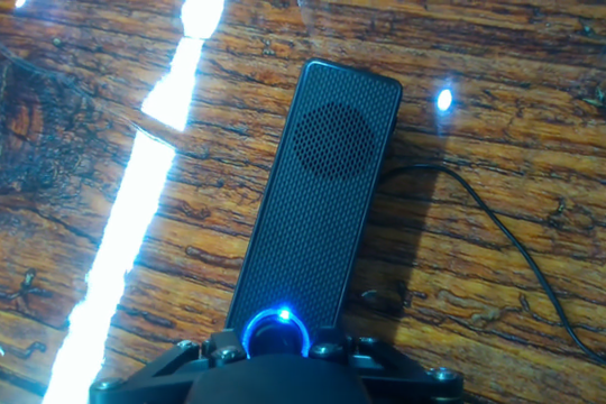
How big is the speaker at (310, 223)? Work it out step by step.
Actual size ≈ 14.2 cm
Endpoints: (282, 320), (356, 70)
Apparent size = sqrt((356 - 282)^2 + (320 - 70)^2) = 261 px
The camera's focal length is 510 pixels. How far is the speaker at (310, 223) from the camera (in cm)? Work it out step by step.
Depth = focal length * actual size / apparent size = 510 * 14.2 / 261 = 27.7 cm
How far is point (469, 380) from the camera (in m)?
0.306
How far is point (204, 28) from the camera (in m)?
0.367
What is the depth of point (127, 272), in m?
0.350
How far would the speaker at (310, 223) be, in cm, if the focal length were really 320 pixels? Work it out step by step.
Depth = focal length * actual size / apparent size = 320 * 14.2 / 261 = 17.4 cm
